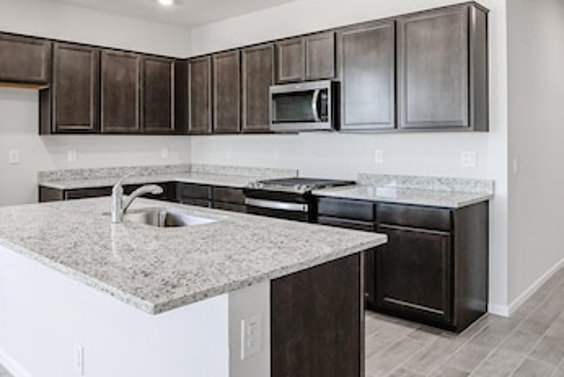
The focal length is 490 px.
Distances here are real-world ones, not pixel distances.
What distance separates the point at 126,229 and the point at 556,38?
403 cm

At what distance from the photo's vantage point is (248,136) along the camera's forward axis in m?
5.47

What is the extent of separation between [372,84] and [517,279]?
6.04 ft

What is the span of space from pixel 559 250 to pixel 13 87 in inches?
209

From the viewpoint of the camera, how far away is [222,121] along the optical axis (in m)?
5.21

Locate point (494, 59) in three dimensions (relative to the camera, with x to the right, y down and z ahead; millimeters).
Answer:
(1517, -917, 3289)

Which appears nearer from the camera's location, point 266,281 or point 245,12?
point 266,281

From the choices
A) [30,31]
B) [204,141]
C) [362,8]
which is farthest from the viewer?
[204,141]

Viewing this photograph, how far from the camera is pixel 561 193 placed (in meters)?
4.48

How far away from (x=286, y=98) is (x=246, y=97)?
62 cm

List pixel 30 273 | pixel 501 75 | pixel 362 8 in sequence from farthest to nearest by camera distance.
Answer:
pixel 362 8 > pixel 501 75 > pixel 30 273

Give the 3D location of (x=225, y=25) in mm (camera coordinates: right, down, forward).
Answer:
(-615, -1846, 5554)

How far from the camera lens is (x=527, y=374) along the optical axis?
2.59 meters

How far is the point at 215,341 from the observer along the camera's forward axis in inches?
61.7

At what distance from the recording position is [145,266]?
1641 millimetres

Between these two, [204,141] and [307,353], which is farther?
[204,141]

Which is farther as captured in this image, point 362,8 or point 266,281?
point 362,8

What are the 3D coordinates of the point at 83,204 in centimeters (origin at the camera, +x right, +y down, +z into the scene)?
(-116, 8, 313)

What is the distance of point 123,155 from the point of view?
5660 millimetres

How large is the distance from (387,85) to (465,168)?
856mm

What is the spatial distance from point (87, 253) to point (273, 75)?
3.03 m

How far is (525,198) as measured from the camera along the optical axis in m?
3.64

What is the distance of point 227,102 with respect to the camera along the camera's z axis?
5124 mm
